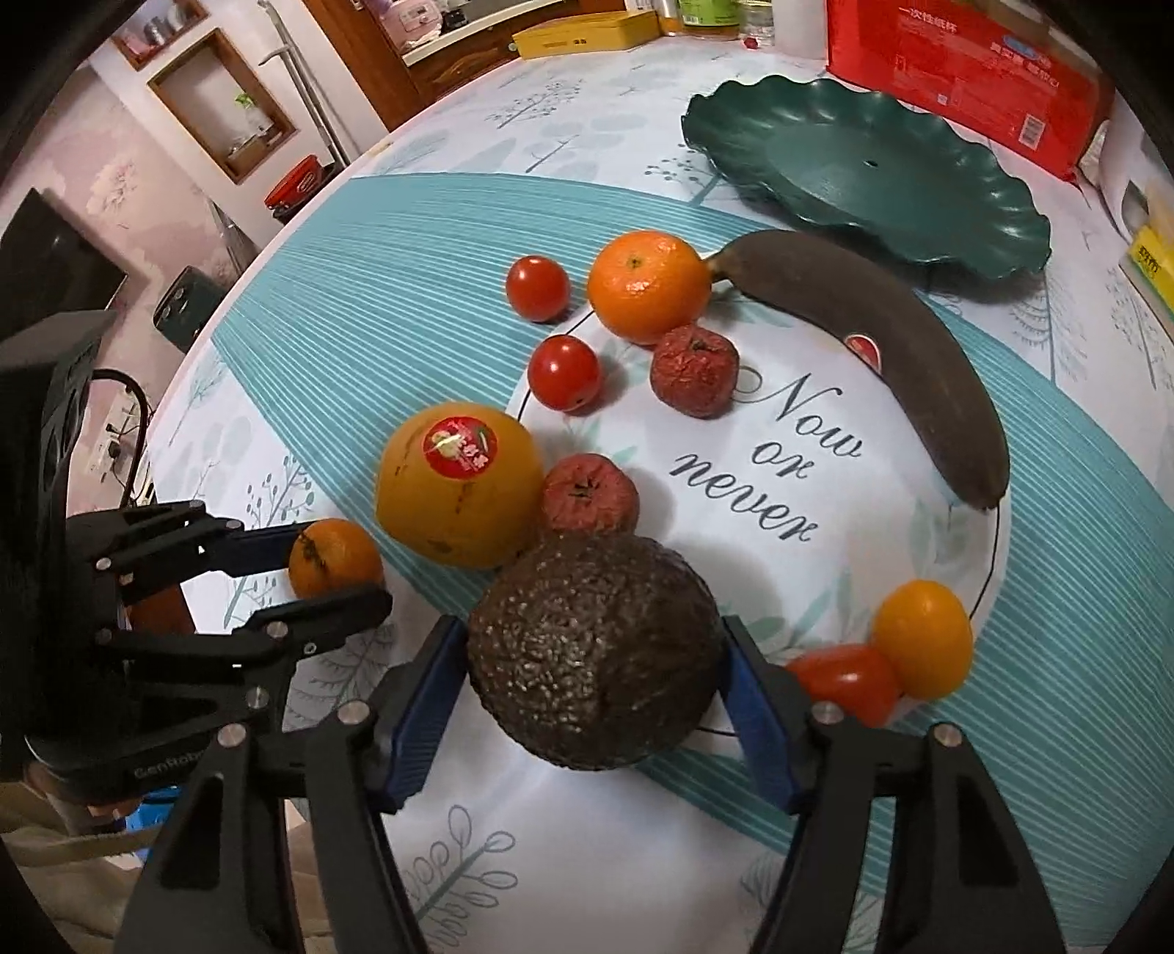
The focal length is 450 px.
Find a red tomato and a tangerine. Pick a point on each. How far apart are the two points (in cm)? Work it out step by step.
Red tomato: pixel (564, 372), depth ≈ 15.1 cm
Tangerine: pixel (336, 555), depth ≈ 14.1 cm
Offset in the image plane ≈ 10.3 cm
Depth offset = 15.1 - 14.1 = 1.0 cm
Distance = sqrt(offset in the image plane^2 + depth offset^2) = sqrt(10.3^2 + 1.0^2) = 10.3 cm
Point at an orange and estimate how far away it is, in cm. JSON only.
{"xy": [650, 282], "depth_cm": 14.0}
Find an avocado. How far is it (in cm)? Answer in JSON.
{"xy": [596, 647], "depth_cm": 8.3}
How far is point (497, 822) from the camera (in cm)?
12.6
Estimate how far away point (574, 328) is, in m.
0.182
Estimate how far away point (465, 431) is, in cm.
11.9
